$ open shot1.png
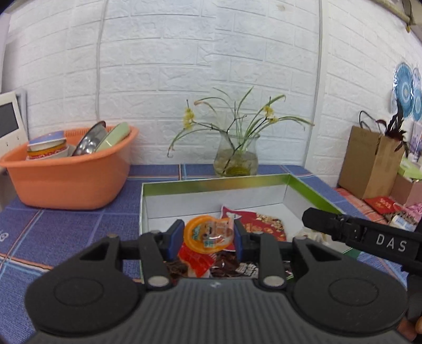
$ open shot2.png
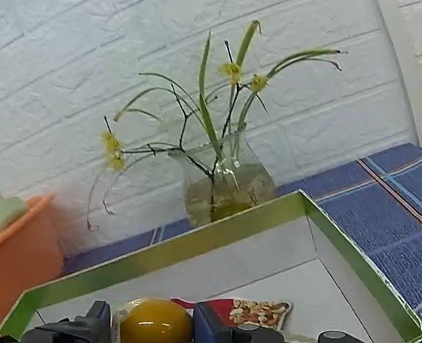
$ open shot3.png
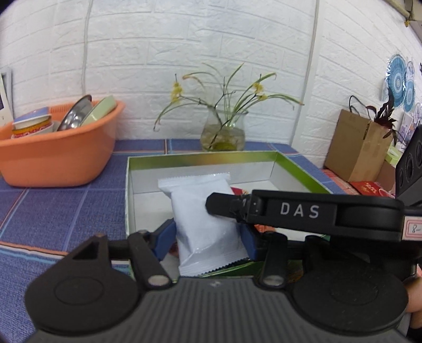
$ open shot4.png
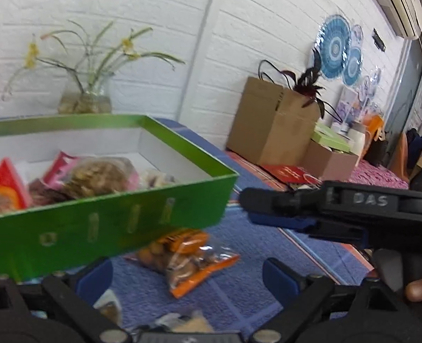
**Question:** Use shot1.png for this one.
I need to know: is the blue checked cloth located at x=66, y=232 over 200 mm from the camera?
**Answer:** yes

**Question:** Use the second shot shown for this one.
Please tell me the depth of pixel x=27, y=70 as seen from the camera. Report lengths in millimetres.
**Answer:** About 543 mm from the camera.

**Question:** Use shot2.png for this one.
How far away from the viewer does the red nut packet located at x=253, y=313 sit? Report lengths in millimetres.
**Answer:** 285 mm.

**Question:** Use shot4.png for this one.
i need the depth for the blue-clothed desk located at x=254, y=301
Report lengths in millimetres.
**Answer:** The depth is 219 mm.

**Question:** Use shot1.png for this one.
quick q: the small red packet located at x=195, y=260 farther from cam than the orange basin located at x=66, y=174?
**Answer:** no

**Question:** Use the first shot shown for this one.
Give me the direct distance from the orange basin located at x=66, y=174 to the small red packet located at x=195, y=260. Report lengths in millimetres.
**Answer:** Approximately 252 mm.

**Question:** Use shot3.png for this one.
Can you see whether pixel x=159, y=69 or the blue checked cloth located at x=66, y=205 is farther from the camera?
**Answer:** Pixel x=159, y=69 is the farther one.

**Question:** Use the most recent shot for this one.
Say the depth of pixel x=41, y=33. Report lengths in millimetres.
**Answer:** Pixel x=41, y=33 sits about 408 mm away.

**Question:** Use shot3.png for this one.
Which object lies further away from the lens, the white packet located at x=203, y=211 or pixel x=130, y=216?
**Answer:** Looks like pixel x=130, y=216.

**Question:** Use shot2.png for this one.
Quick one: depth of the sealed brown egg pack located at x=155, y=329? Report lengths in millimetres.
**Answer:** Roughly 119 mm from the viewpoint.

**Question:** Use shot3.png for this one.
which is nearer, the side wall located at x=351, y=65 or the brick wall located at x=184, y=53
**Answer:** The brick wall is in front.

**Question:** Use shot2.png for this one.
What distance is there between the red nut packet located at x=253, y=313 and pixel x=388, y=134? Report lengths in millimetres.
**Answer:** Straight line: 380 mm.

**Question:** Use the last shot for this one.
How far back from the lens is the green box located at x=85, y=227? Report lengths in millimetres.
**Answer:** The camera is 177 mm from the green box located at x=85, y=227.

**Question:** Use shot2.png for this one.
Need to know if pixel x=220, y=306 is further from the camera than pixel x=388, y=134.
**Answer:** no

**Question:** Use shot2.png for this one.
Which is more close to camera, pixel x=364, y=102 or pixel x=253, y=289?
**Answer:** Pixel x=253, y=289 is nearer.

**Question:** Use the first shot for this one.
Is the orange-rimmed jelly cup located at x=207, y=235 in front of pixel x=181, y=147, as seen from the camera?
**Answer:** yes

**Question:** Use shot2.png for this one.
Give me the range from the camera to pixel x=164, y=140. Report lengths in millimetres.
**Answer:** I'd say 562 mm.

